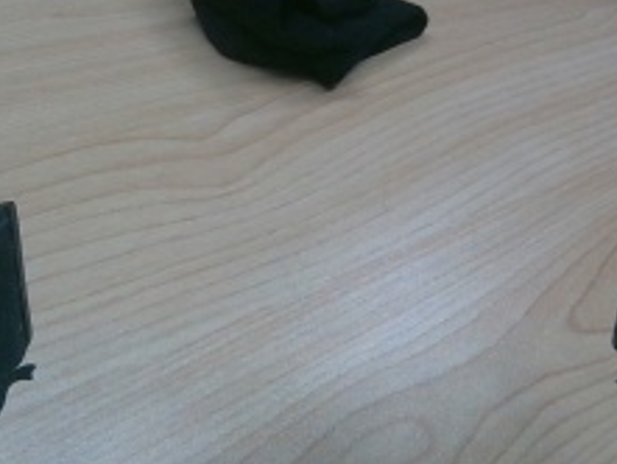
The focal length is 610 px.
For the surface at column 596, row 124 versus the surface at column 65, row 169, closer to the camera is the surface at column 65, row 169.
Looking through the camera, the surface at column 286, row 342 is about 15 centimetres away.
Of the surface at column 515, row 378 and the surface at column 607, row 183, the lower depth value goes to the surface at column 515, row 378.
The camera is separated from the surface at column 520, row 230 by 19 centimetres.
